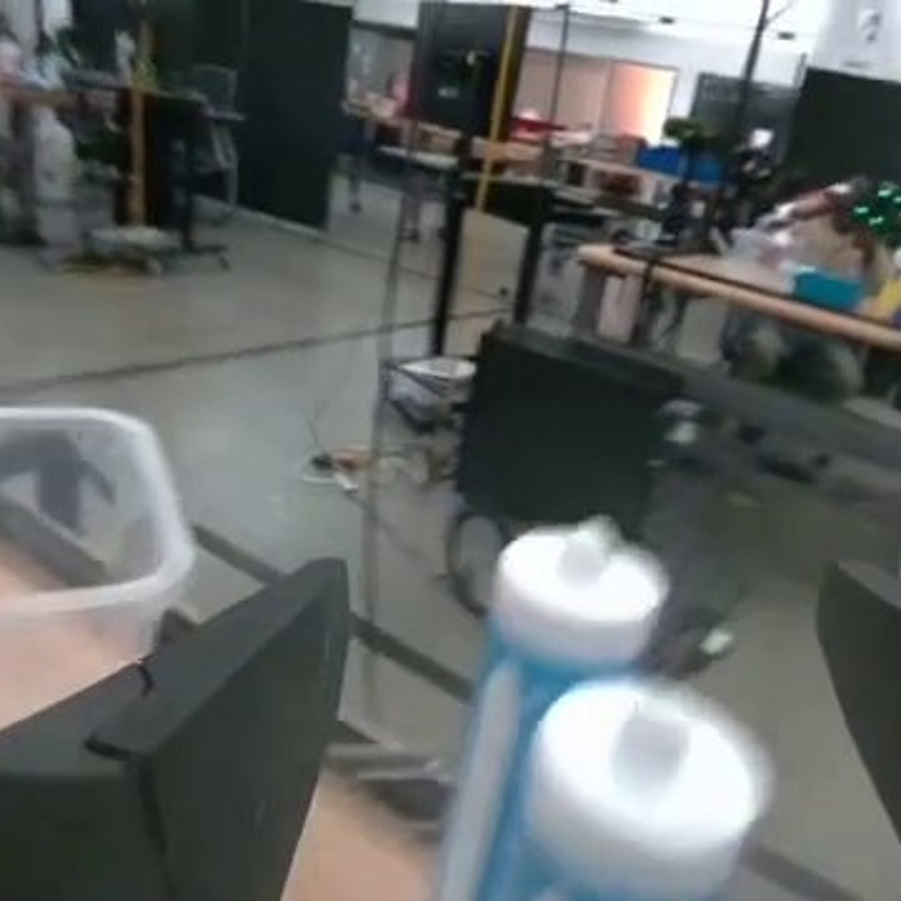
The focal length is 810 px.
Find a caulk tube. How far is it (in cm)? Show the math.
Location: (649, 779)
Edges: (526, 789), (769, 789)
Size in the image = 769 - 526 = 243 px
Physical size ≈ 5.1 cm
Distance = focal length · physical size / size in the image = 810 · 5.1 / 243 = 17.0 cm
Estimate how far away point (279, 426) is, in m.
2.82
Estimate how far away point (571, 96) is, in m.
5.08
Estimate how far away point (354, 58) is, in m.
5.20
